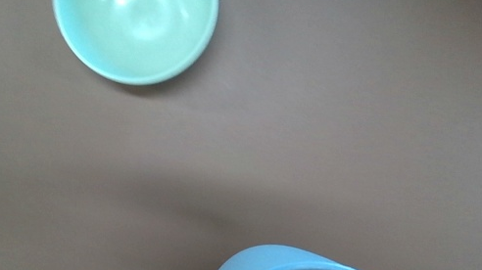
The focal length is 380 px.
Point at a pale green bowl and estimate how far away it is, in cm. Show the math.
Location: (135, 11)
Edges: (56, 17), (216, 17)
Size in the image = 216 − 56 = 160 px
Real size ≈ 13.5 cm
Depth = focal length × real size / size in the image = 380 × 13.5 / 160 = 32.1 cm
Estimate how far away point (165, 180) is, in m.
0.391
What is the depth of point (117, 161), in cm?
38.7
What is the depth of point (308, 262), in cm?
12.4
